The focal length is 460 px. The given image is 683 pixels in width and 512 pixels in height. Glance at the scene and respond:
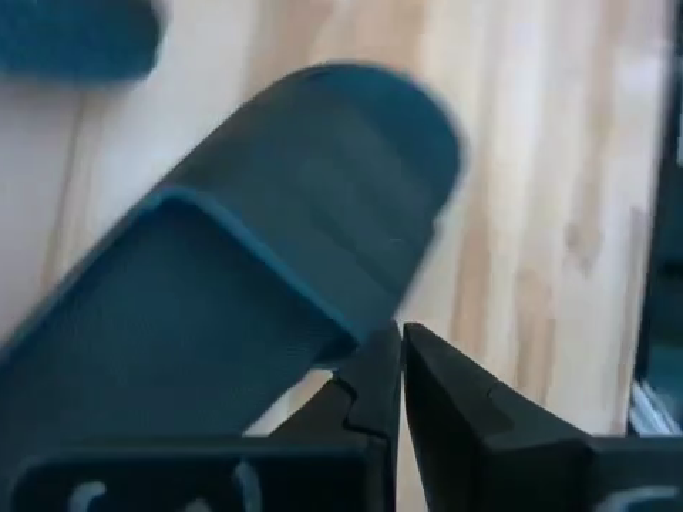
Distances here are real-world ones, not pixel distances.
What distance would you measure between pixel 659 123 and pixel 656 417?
0.220 meters

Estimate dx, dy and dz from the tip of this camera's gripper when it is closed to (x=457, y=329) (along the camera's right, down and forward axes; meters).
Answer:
(0.048, 0.019, 0.136)

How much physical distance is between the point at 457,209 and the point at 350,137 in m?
0.084

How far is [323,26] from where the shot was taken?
199 mm

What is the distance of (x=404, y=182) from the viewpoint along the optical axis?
0.634 feet

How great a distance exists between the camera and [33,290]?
15.5 cm

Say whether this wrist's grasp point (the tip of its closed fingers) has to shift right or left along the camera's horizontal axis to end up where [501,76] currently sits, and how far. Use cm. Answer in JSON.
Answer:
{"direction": "right", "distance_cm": 7.4}

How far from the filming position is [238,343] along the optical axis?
174 mm

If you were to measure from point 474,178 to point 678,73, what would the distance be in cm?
22.7

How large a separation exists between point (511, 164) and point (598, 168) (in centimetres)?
8.4

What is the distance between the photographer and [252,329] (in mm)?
176

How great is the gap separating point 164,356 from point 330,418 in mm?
121

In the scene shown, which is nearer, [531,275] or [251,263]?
[251,263]

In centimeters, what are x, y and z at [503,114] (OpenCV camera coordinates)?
(9.0, -7.9, 25.2)

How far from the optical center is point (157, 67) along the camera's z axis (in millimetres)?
169

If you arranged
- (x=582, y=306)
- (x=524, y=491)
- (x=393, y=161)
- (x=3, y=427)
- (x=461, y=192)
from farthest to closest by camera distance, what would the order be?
(x=582, y=306)
(x=461, y=192)
(x=393, y=161)
(x=3, y=427)
(x=524, y=491)

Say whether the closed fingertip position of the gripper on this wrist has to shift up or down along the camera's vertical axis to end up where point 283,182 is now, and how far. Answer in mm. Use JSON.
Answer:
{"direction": "up", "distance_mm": 47}

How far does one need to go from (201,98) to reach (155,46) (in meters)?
0.023

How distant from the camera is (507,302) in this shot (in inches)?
10.33

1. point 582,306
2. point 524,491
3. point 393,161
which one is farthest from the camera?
point 582,306

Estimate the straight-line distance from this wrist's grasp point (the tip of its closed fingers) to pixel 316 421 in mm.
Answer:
51

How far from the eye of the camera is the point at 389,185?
0.621ft

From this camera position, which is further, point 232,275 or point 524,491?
point 232,275

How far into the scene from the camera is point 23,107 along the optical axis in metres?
0.151

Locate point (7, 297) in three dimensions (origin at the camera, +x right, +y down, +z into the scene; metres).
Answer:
(-0.108, 0.014, 0.151)

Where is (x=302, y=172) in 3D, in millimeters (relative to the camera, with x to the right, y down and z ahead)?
(-14, -31, 171)

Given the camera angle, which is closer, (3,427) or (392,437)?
(392,437)
